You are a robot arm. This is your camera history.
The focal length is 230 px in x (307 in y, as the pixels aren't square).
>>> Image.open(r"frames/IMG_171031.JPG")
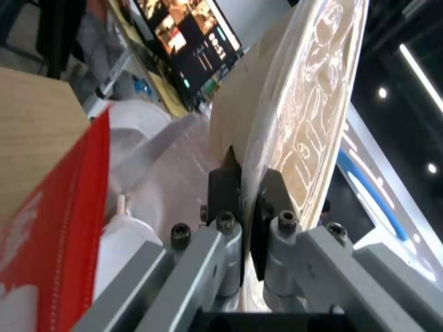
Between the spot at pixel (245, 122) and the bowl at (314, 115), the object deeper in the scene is the bowl at (314, 115).
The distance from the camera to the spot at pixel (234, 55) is 1.196 m.
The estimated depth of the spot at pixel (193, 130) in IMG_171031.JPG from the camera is 0.316 m.
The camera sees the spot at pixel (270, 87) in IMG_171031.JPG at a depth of 0.115 m.
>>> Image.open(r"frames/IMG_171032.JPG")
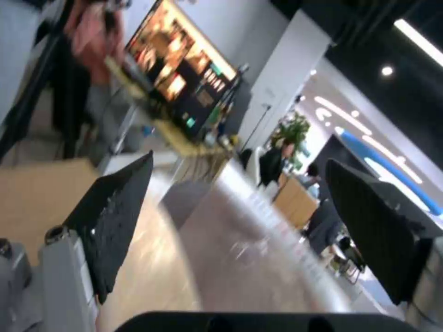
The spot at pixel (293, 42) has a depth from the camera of 4.945 m.
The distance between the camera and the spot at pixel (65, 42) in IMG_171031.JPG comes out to 1.241 m.
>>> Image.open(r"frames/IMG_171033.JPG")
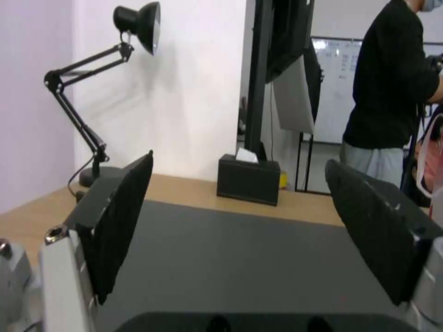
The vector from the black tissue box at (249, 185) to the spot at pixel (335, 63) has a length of 2.384 m.
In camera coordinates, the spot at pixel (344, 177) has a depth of 0.108 m.
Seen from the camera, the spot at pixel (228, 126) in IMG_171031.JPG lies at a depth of 0.149 m.
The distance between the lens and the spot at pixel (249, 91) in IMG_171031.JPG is 0.136 m.
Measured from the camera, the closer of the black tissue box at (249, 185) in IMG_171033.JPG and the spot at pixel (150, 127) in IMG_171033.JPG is the black tissue box at (249, 185) in IMG_171033.JPG.
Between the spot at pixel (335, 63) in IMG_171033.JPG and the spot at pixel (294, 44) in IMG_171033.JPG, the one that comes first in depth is the spot at pixel (294, 44) in IMG_171033.JPG.
